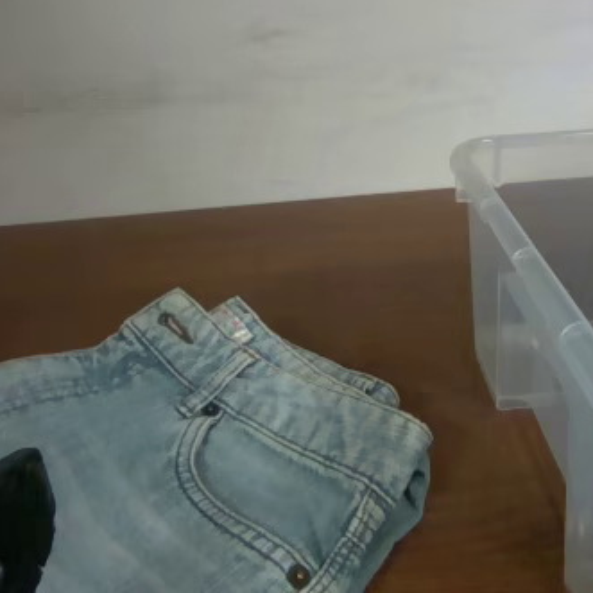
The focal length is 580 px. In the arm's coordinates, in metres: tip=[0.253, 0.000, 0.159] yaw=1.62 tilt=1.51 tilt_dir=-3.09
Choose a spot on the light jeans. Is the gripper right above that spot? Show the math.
Light jeans: pixel (194, 468)
Spot straight below the gripper: below the picture
Offset right in the picture ≈ -0.080 m
Offset up in the picture ≈ 0.131 m
Picture right, in the arm's axes = (cos(yaw), sin(yaw)) = (cos(1.62), sin(1.62)) = (-0.049, 0.999)
Picture up, in the arm's axes = (-sin(yaw), cos(yaw)) = (-0.999, -0.049)
Move = offset right × picture right + offset up × picture up = -0.080 × (-0.049, 0.999) + 0.131 × (-0.999, -0.049) = (-0.127, -0.086) m
Goal = tip + move = (0.253, 0.000) + (-0.127, -0.086) = (0.126, -0.086) m
Distance to move = √((-0.127)² + (-0.086)²) = 0.153 m
Lined up (within 0.02 m)? 0.153 ≥ 0.02, so no
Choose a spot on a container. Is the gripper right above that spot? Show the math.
Container: pixel (516, 262)
Spot straight below the gripper: below the picture
Offset right in the picture ≈ 0.063 m
Offset up in the picture ≈ 0.118 m
Picture right, in the arm's axes = (cos(yaw), sin(yaw)) = (cos(1.62), sin(1.62)) = (-0.049, 0.999)
Picture up, in the arm's axes = (-sin(yaw), cos(yaw)) = (-0.999, -0.049)
Move = offset right × picture right + offset up × picture up = 0.063 × (-0.049, 0.999) + 0.118 × (-0.999, -0.049) = (-0.121, 0.057) m
Goal = tip + move = (0.253, 0.000) + (-0.121, 0.057) = (0.132, 0.057) m
Distance to move = √((-0.121)² + 0.057²) = 0.134 m
Lined up (within 0.02 m)? 0.134 ≥ 0.02, so no
